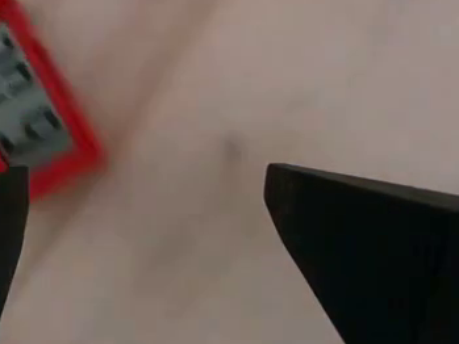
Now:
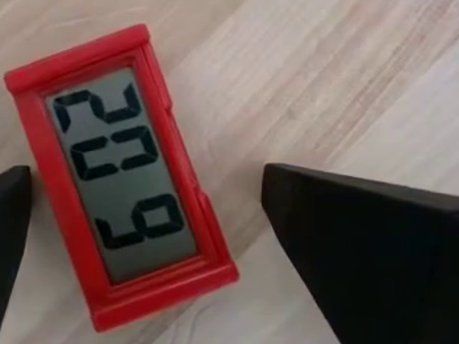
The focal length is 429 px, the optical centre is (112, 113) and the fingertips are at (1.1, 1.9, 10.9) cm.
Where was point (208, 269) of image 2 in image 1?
[85, 158]
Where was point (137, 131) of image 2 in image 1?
[15, 65]
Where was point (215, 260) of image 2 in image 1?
[86, 149]
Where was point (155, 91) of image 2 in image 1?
[22, 34]
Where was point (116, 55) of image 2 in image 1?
out of view
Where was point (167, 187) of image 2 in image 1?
[44, 103]
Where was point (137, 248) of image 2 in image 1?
[32, 150]
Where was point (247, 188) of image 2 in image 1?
[110, 98]
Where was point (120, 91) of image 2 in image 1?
out of view
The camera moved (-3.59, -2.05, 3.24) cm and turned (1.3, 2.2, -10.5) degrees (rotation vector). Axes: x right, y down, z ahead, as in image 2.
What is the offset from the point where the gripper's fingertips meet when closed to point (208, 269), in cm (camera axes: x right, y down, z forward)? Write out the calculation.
In image 1: (85, 158)
Lens distortion: small
Corrected for the turn = (85, 158) rotated by (-1.3, -2.2, 10.5) degrees = (60, 161)
Parallax in x = 60 - 208 = -148 px
Pixels from centre = 60 - 112 = -52 px
Depth = (focal length * move right - pixels from centre * move ahead) / parallax = (429 * (-3.59) - (-52) * 3.24) / (-148) = (-1540.11 - (-168.48)) / (-148) = -1371.63 / (-148) = 9.3 cm
Right of the camera = (x - centre x) * depth / focal length = (208 - 112) * 9.3 / 429 = 2.1 cm
Down from the camera = (y - centre y) * depth / focal length = (269 - 113) * 9.3 / 429 = 3.4 cm
From the fingertips = (right, down, depth) - fingertips = (2.1, 3.4, 9.3) - (1.1, 1.9, 10.9) = (1.0, 1.5, -1.6) cm
Would the fingertips close on that exact spot? yes
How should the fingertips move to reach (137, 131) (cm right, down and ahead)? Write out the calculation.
In image 1: (15, 65)
Lens distortion: small
Corrected for the turn = (15, 65) rotated by (-1.3, -2.2, 10.5) degrees = (8, 56)
Parallax in x = 8 - 137 = -129 px
Pixels from centre = 8 - 112 = -104 px
Depth = (focal length * move right - pixels from centre * move ahead) / parallax = (429 * (-3.59) - (-104) * 3.24) / (-129) = (-1540.11 - (-336.96)) / (-129) = -1203.15 / (-129) = 9.3 cm
Right of the camera = (x - centre x) * depth / focal length = (137 - 112) * 9.3 / 429 = 0.5 cm
Down from the camera = (y - centre y) * depth / focal length = (131 - 113) * 9.3 / 429 = 0.4 cm
From the fingertips = (right, down, depth) - fingertips = (0.5, 0.4, 9.3) - (1.1, 1.9, 10.9) = (-0.6, -1.5, -1.6) cm
Would the fingertips close on that exact spot? no
